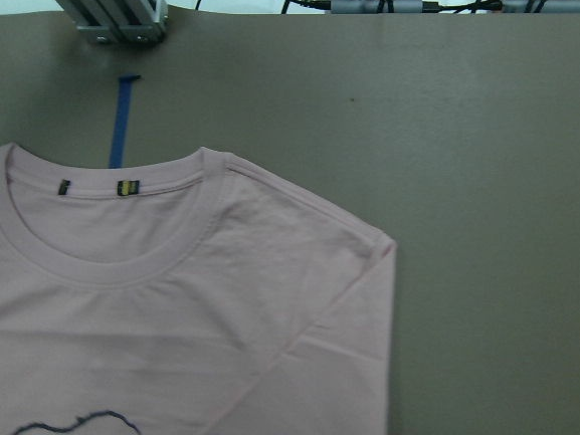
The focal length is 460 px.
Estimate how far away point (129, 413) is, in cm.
32.5
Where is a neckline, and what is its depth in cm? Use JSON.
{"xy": [202, 168], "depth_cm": 36.4}
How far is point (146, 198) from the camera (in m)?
0.360
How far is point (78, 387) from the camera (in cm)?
32.9
